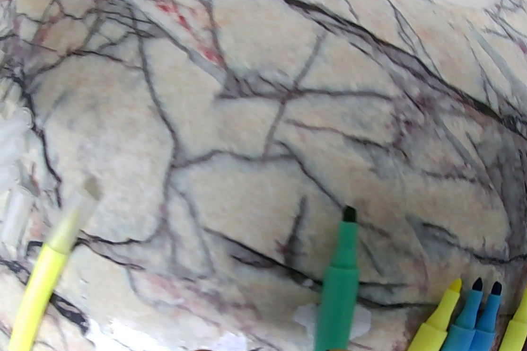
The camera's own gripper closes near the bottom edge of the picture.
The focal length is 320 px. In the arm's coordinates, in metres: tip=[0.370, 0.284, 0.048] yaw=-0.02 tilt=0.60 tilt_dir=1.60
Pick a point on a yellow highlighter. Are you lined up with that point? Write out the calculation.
Yellow highlighter: at (55, 250)
Going straight down, the gripper lands at: (281, 303)
Offset right in the image ~ -0.115 m
Offset up in the image ~ 0.020 m
Image right, in the arm's axes = (cos(yaw), sin(yaw)) = (cos(-0.02), sin(-0.02)) = (1.000, -0.020)
Image up, in the arm's axes = (-sin(yaw), cos(yaw)) = (0.020, 1.000)
Move = offset right * image right + offset up * image up = -0.115 * (1.000, -0.020) + 0.020 * (0.020, 1.000) = (-0.115, 0.022) m
Goal = tip + move = (0.370, 0.284) + (-0.115, 0.022) = (0.255, 0.306) m
Distance to move = sqrt((-0.115)**2 + 0.022**2) = 0.117 m
Lined up (within 0.02 m)? 0.117 >= 0.02, so no
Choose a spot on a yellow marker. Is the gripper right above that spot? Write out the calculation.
Yellow marker: at (429, 338)
Going straight down, the gripper lands at: (281, 303)
Offset right in the image ~ 0.069 m
Offset up in the image ~ -0.020 m
Image right, in the arm's axes = (cos(yaw), sin(yaw)) = (cos(-0.02), sin(-0.02)) = (1.000, -0.020)
Image up, in the arm's axes = (-sin(yaw), cos(yaw)) = (0.020, 1.000)
Move = offset right * image right + offset up * image up = 0.069 * (1.000, -0.020) + (-0.020) * (0.020, 1.000) = (0.069, -0.021) m
Goal = tip + move = (0.370, 0.284) + (0.069, -0.021) = (0.439, 0.263) m
Distance to move = sqrt(0.069**2 + (-0.021)**2) = 0.072 m
Lined up (within 0.02 m)? 0.072 >= 0.02, so no
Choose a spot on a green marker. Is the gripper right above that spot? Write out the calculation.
Green marker: at (341, 277)
Going straight down, the gripper lands at: (281, 303)
Offset right in the image ~ 0.026 m
Offset up in the image ~ 0.014 m
Image right, in the arm's axes = (cos(yaw), sin(yaw)) = (cos(-0.02), sin(-0.02)) = (1.000, -0.020)
Image up, in the arm's axes = (-sin(yaw), cos(yaw)) = (0.020, 1.000)
Move = offset right * image right + offset up * image up = 0.026 * (1.000, -0.020) + 0.014 * (0.020, 1.000) = (0.026, 0.013) m
Goal = tip + move = (0.370, 0.284) + (0.026, 0.013) = (0.396, 0.297) m
Distance to move = sqrt(0.026**2 + 0.013**2) = 0.029 m
Lined up (within 0.02 m)? 0.029 >= 0.02, so no
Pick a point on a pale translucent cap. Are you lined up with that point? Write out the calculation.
Pale translucent cap: at (78, 208)
Going straight down, the gripper lands at: (281, 303)
Offset right in the image ~ -0.104 m
Offset up in the image ~ 0.042 m
Image right, in the arm's axes = (cos(yaw), sin(yaw)) = (cos(-0.02), sin(-0.02)) = (1.000, -0.020)
Image up, in the arm's axes = (-sin(yaw), cos(yaw)) = (0.020, 1.000)
Move = offset right * image right + offset up * image up = -0.104 * (1.000, -0.020) + 0.042 * (0.020, 1.000) = (-0.103, 0.044) m
Goal = tip + move = (0.370, 0.284) + (-0.103, 0.044) = (0.267, 0.328) m
Distance to move = sqrt((-0.103)**2 + 0.044**2) = 0.112 m
Lined up (within 0.02 m)? 0.112 >= 0.02, so no
